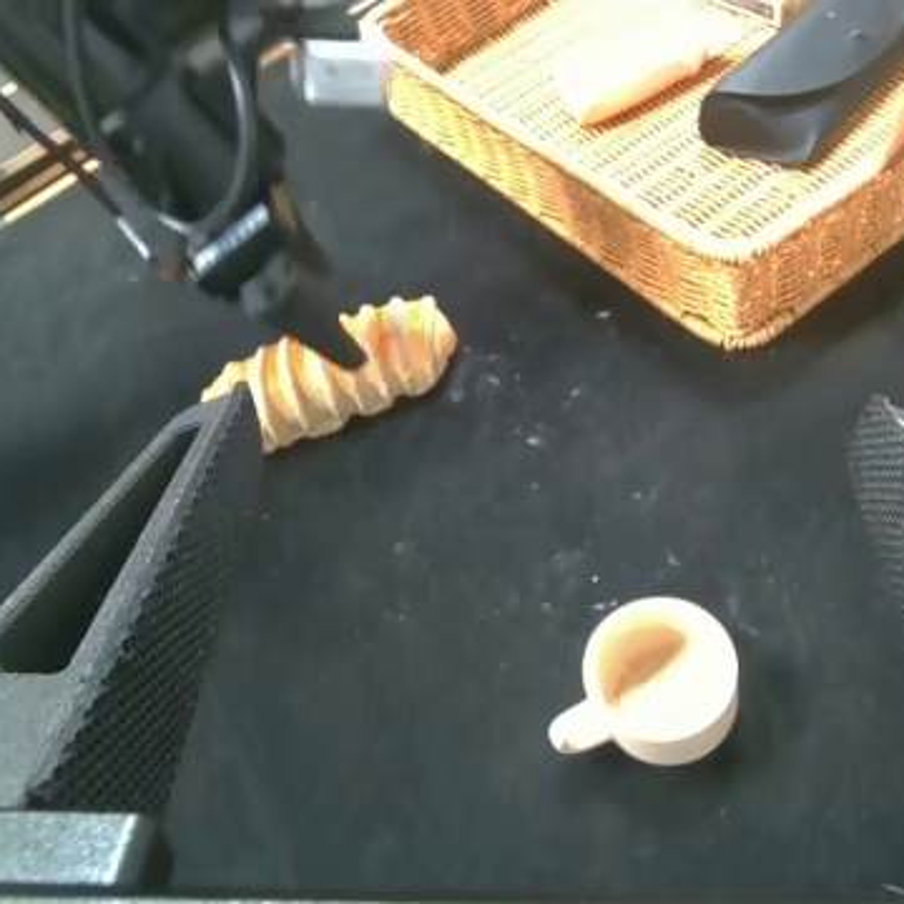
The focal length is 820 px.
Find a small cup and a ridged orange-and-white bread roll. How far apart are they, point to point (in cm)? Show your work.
Small cup: pixel (654, 729), depth ≈ 28.9 cm
Ridged orange-and-white bread roll: pixel (312, 392), depth ≈ 44.6 cm
Gap in the image plane ≈ 20.4 cm
Depth gap = 44.6 − 28.9 = 15.7 cm
Straight-line distance = √(gap in the image plane² + depth gap²) = √(20.4² + 15.7²) = 25.7 cm
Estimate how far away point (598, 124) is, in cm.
55.3
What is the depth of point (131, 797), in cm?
8.0
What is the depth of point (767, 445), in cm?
38.5
